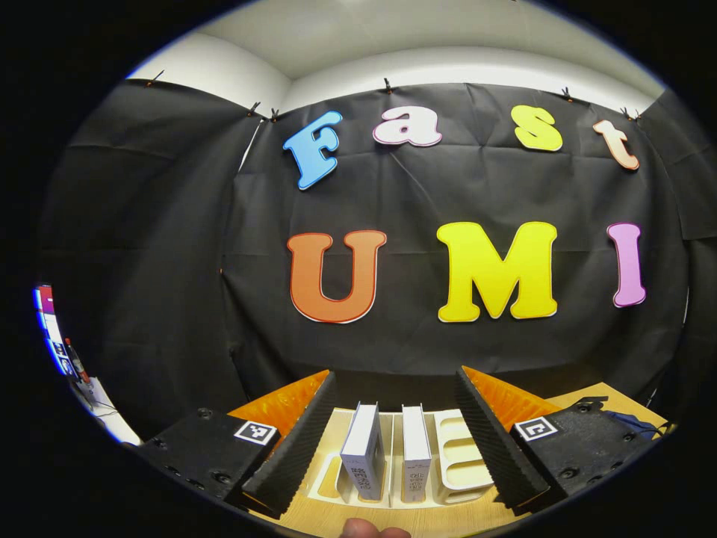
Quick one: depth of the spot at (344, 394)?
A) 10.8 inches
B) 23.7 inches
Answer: B) 23.7 inches
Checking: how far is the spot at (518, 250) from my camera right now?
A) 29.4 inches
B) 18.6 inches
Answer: B) 18.6 inches
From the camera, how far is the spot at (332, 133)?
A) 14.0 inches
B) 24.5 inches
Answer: B) 24.5 inches
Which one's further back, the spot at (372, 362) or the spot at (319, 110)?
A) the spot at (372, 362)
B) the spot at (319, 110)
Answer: B) the spot at (319, 110)
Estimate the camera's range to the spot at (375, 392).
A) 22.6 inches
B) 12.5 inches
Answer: A) 22.6 inches
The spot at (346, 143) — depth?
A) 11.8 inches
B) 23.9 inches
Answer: B) 23.9 inches
